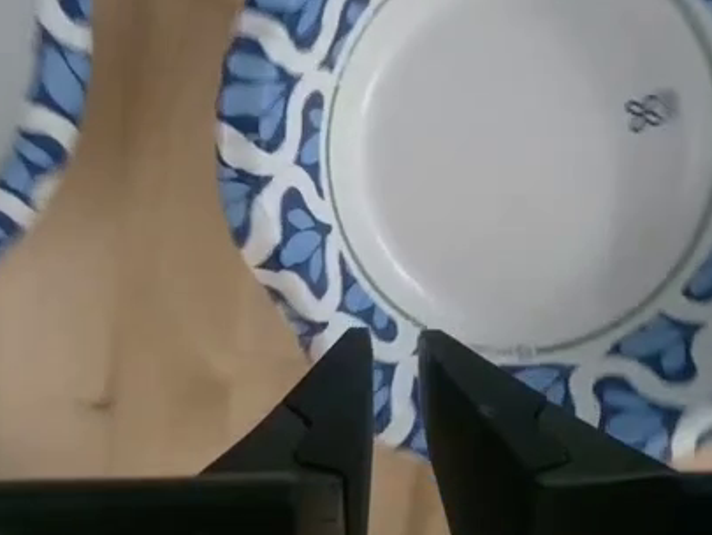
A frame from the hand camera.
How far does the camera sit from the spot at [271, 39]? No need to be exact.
13 centimetres
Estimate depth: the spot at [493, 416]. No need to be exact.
7 centimetres
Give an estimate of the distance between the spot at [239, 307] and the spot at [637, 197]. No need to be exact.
14 centimetres
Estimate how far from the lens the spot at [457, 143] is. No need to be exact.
18 centimetres
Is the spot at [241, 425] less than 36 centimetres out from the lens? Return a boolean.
true
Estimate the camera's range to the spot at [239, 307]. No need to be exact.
21 centimetres
